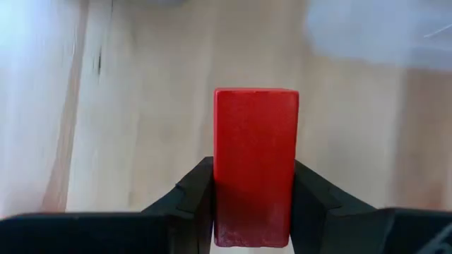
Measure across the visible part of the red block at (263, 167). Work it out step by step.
Physical size ≈ 2.9 cm
Endpoints: (214, 167), (293, 167)
Apparent size = 293 − 214 = 79 px
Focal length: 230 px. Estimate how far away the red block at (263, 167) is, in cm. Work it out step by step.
Depth = focal length × physical size / apparent size = 230 × 2.9 / 79 = 8.4 cm
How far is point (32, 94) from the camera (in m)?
0.161
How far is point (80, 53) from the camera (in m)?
0.161
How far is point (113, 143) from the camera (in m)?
0.163
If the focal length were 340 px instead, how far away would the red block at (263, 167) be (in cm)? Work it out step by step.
Depth = focal length × physical size / apparent size = 340 × 2.9 / 79 = 12.5 cm
